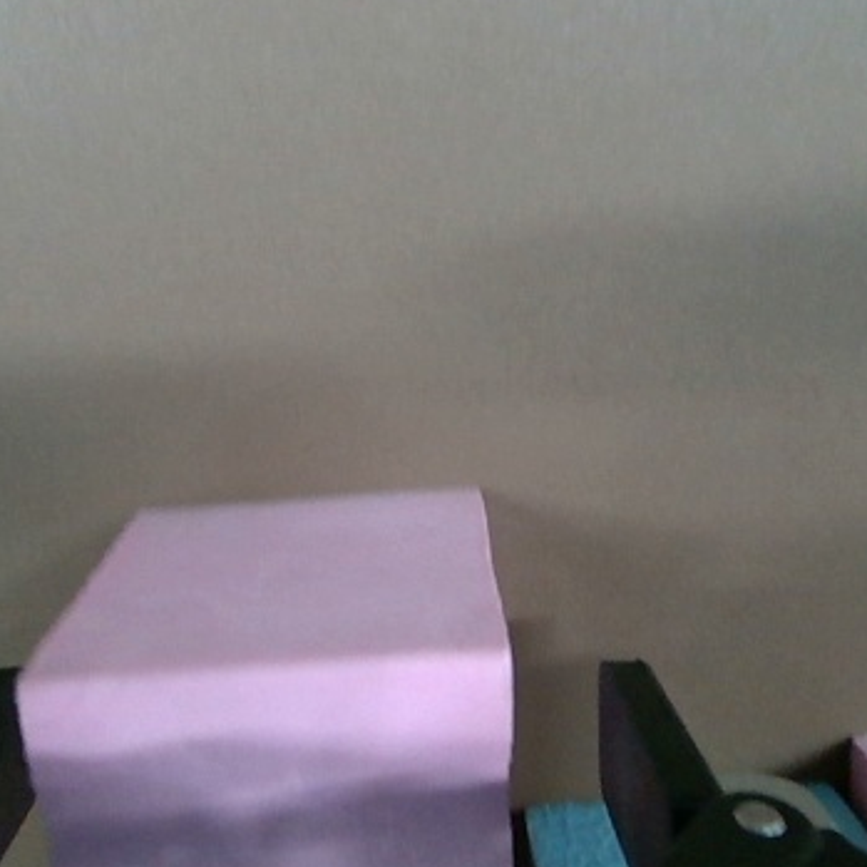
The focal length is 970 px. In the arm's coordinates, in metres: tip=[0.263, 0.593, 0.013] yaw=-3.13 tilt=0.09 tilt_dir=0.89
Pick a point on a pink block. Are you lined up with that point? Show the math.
Pink block: at (279, 649)
Spot straight below the gripper: (320, 679)
Offset right in the picture ≈ -0.001 m
Offset up in the picture ≈ 0.026 m
Picture right, in the arm's axes = (cos(yaw), sin(yaw)) = (cos(-3.13), sin(-3.13)) = (-1.000, -0.012)
Picture up, in the arm's axes = (-sin(yaw), cos(yaw)) = (0.012, -1.000)
Move = offset right × picture right + offset up × picture up = -0.001 × (-1.000, -0.012) + 0.026 × (0.012, -1.000) = (0.001, -0.026) m
New position = tip + move = (0.263, 0.593) + (0.001, -0.026) = (0.264, 0.567) m
Distance to move = √(0.001² + (-0.026)²) = 0.026 m
Lined up (within 0.02 m)? 0.026 ≥ 0.02, so no
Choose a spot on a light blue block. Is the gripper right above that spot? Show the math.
Light blue block: at (565, 848)
Spot straight below the gripper: (320, 679)
Offset right in the picture ≈ 0.043 m
Offset up in the picture ≈ -0.035 m
Picture right, in the arm's axes = (cos(yaw), sin(yaw)) = (cos(-3.13), sin(-3.13)) = (-1.000, -0.012)
Picture up, in the arm's axes = (-sin(yaw), cos(yaw)) = (0.012, -1.000)
Move = offset right × picture right + offset up × picture up = 0.043 × (-1.000, -0.012) + (-0.035) × (0.012, -1.000) = (-0.043, 0.034) m
New position = tip + move = (0.263, 0.593) + (-0.043, 0.034) = (0.220, 0.627) m
Distance to move = √((-0.043)² + 0.034²) = 0.055 m
Lined up (within 0.02 m)? 0.055 ≥ 0.02, so no
